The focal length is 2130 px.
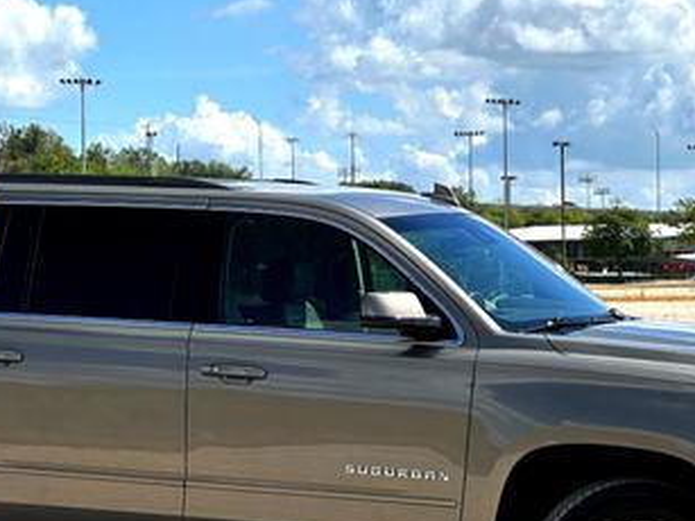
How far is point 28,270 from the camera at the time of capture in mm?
9416

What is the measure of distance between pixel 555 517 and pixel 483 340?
767mm

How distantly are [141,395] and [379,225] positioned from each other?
4.06ft

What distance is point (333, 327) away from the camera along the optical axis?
883 cm

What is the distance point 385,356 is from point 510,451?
0.64 meters

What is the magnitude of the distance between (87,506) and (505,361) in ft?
6.39

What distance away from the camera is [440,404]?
337 inches

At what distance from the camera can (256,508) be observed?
882cm

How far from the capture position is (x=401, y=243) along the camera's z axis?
8892 millimetres

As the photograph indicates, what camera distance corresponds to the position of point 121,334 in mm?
9088

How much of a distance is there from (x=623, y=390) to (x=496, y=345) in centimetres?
54

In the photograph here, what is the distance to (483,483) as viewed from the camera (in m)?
8.53

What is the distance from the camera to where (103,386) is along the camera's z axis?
906cm

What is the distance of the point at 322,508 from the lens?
344 inches

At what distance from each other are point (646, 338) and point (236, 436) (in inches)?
68.2

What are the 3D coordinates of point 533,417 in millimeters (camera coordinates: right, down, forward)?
(732, 621, 8452)

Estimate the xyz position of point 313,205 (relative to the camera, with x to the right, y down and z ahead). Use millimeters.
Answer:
(-144, -236, 9037)

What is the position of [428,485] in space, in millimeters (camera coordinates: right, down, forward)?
(327, 905, 8591)
